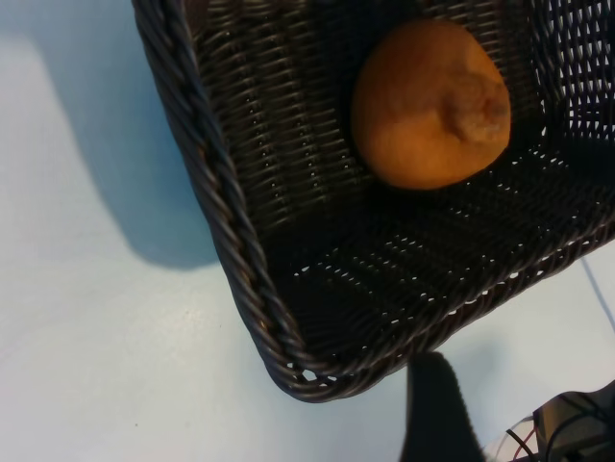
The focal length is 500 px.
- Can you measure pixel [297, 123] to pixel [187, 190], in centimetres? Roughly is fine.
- about 6 centimetres
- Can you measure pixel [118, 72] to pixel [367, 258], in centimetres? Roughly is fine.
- about 14 centimetres
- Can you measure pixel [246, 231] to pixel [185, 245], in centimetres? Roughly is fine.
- about 8 centimetres
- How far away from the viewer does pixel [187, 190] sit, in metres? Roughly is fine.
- about 0.23 metres
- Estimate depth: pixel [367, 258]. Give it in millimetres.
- about 251 millimetres
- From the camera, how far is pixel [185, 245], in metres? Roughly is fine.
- about 0.23 metres
